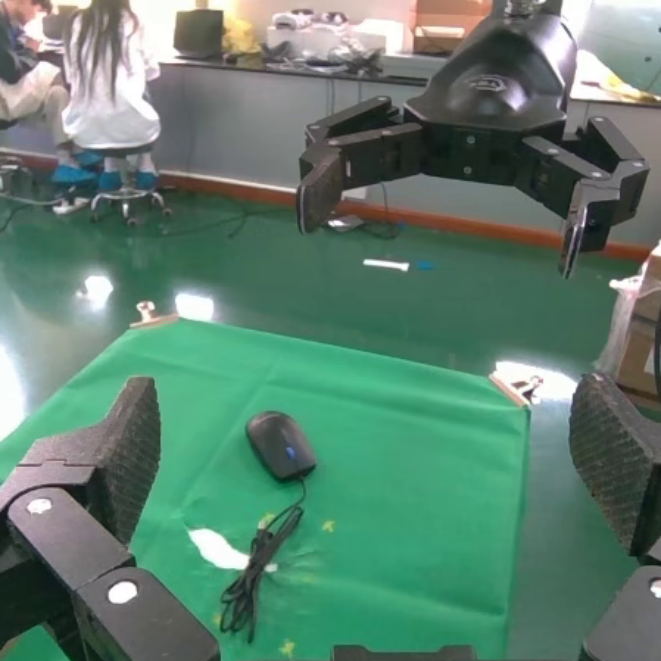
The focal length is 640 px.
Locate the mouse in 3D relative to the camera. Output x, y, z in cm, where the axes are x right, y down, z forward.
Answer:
(-5.8, 8.2, 72.4)
